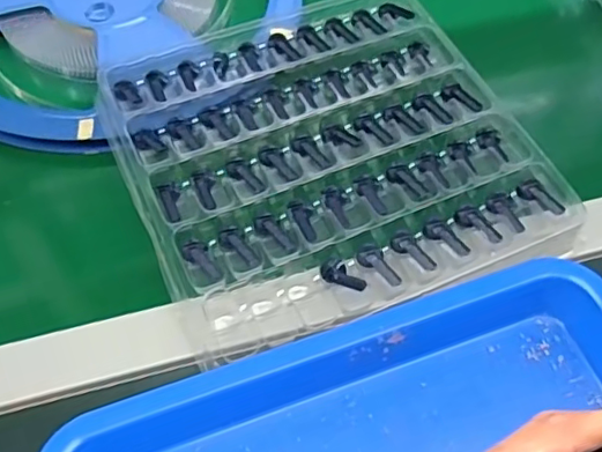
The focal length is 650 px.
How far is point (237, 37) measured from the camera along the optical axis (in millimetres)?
510

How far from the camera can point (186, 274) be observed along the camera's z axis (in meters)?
0.392

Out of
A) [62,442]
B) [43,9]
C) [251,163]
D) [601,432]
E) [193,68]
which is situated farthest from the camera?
[43,9]

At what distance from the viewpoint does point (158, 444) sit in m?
0.339

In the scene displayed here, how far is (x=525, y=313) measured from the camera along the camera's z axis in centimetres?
39.1

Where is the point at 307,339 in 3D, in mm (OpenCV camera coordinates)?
(4, 64, 364)

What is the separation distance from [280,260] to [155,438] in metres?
0.124

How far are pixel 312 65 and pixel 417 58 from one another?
78mm

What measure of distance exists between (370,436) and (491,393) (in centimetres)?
7.5

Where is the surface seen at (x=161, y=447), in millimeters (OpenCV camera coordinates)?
(-74, 118, 339)

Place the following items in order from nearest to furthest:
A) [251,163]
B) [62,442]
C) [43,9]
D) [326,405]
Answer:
[62,442] → [326,405] → [251,163] → [43,9]

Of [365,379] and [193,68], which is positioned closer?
[365,379]

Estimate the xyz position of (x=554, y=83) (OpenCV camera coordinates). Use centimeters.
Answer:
(26.7, -15.0, 69.1)

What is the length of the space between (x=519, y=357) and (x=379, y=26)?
271 mm

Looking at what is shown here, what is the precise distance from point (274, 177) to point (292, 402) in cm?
14.9

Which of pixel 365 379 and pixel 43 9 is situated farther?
pixel 43 9

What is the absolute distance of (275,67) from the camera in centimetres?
47.9

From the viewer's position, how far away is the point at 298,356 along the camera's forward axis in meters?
0.362

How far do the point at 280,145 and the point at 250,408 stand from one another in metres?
0.180

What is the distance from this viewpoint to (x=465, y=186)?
1.381 feet

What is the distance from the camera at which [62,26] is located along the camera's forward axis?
538 millimetres

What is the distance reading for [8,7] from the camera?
1.752 ft

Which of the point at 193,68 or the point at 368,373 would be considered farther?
the point at 193,68
